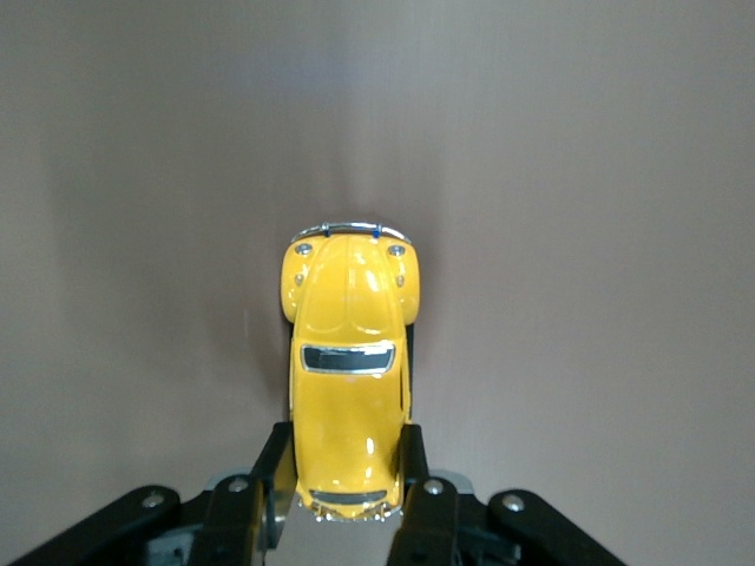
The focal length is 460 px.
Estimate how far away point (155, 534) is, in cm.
10.2
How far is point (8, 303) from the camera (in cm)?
16.0
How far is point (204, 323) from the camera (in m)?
0.167
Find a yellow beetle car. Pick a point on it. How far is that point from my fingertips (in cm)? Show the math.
Where the fingertips would meet: at (350, 450), depth ≈ 16.4 cm
Yellow beetle car: at (349, 276), depth ≈ 14.2 cm
Forward = object depth - fingertip depth = 14.2 - 16.4 = -2.2 cm
Right of the fingertips ≈ 0.1 cm
Down from the fingertips ≈ -6.2 cm
Straight-line distance = sqrt(forward^2 + right^2 + down^2) = sqrt((-2.2)^2 + 0.1^2 + (-6.2)^2) = 6.6 cm
